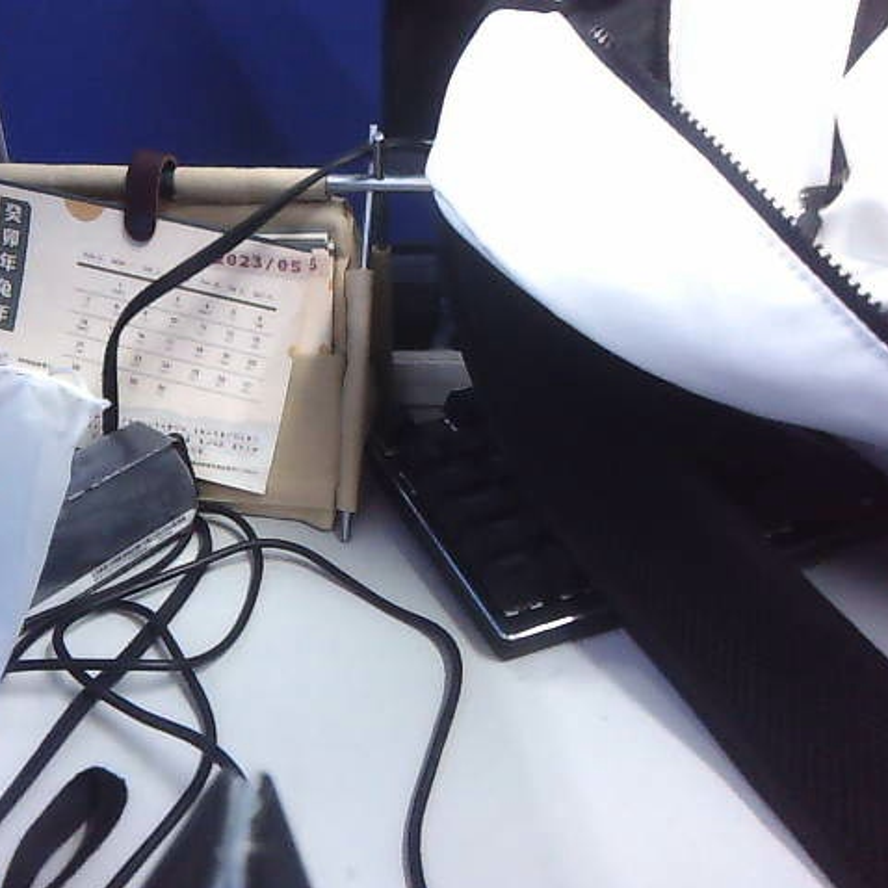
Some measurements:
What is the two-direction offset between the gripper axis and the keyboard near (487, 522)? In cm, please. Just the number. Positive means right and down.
[+7.5, +12.1]
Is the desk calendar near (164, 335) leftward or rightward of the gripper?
left
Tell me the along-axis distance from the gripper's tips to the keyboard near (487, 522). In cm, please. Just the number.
23.2
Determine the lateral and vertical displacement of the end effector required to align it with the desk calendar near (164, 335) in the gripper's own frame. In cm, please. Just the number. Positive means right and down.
[-7.0, +6.7]
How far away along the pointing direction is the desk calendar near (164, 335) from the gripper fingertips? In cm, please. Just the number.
30.9
